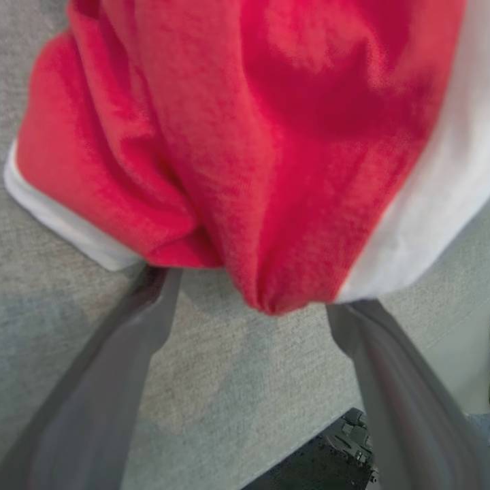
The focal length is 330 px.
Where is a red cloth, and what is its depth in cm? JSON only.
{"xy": [226, 128], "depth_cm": 6.1}
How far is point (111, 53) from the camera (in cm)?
7.2
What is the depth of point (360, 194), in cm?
6.2
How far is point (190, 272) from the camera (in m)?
0.102
